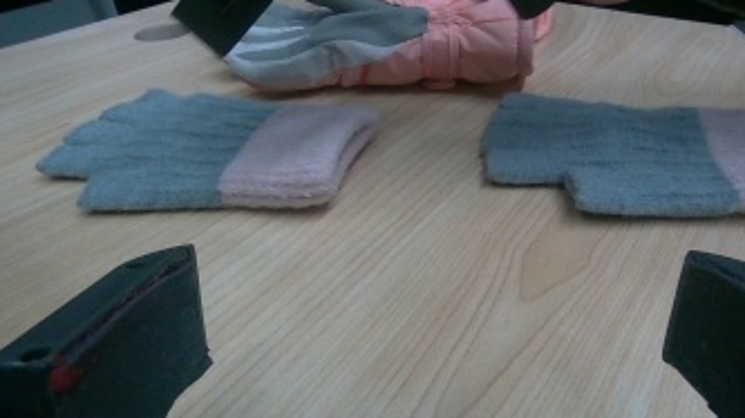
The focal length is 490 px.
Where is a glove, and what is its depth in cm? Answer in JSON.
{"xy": [173, 153], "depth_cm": 23.5}
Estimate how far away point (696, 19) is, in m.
0.42
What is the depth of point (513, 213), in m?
0.21
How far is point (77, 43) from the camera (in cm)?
40.1
